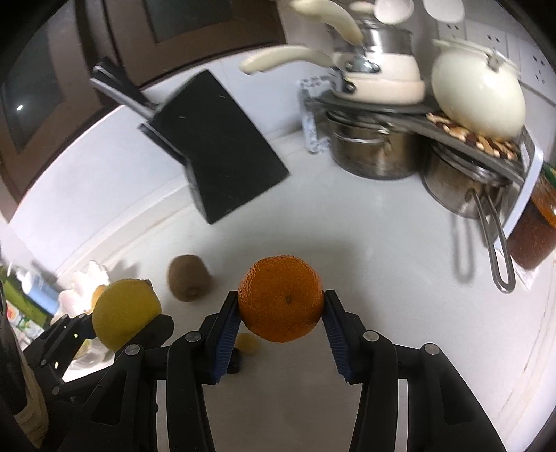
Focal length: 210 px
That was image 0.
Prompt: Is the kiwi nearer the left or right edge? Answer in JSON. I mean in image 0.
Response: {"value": "left"}

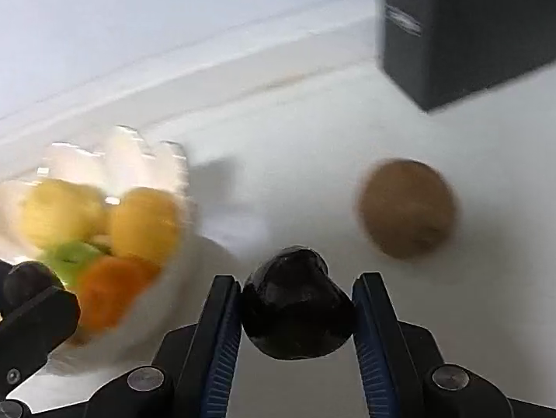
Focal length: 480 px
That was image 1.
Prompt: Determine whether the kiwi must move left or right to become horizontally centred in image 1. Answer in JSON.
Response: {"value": "left"}

